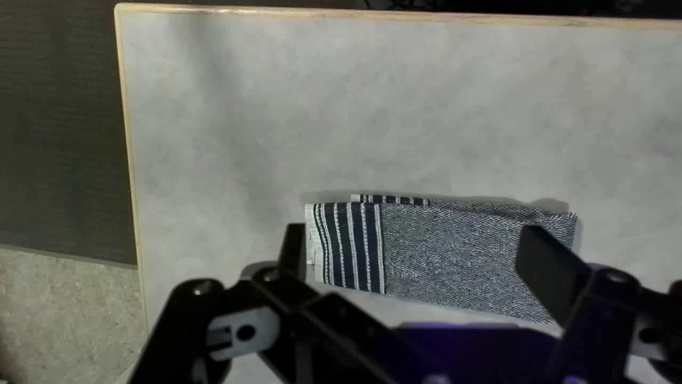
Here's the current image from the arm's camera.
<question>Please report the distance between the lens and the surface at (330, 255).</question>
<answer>Roughly 0.585 m.</answer>
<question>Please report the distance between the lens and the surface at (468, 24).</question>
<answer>Roughly 0.497 m.</answer>
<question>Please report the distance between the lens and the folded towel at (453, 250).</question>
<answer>Roughly 0.551 m.</answer>
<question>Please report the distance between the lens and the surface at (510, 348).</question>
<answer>Roughly 0.089 m.</answer>
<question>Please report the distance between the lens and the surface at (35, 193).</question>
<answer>Roughly 1.340 m.</answer>
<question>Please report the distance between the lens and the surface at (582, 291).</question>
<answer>Roughly 0.103 m.</answer>
